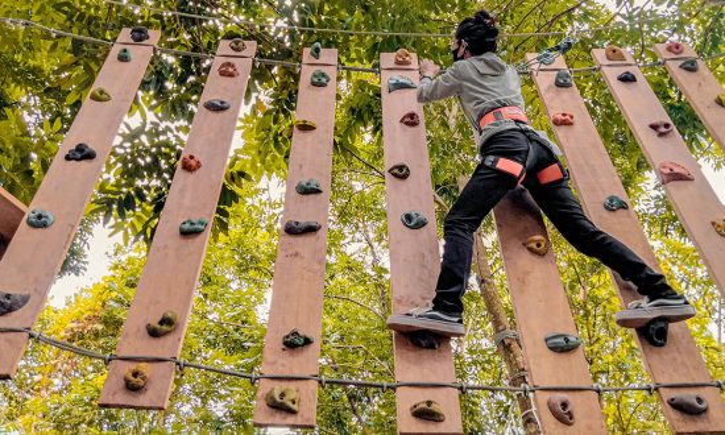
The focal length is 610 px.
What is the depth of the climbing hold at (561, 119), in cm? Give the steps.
Opposite edges: (551, 119), (574, 118)
Real size ~ 8.9 cm
Apparent size = sqrt((574 - 551)**2 + (119 - 118)**2) = 23 px
Distance = focal length * real size / apparent size = 610 * 8.9 / 23 = 236.0 cm
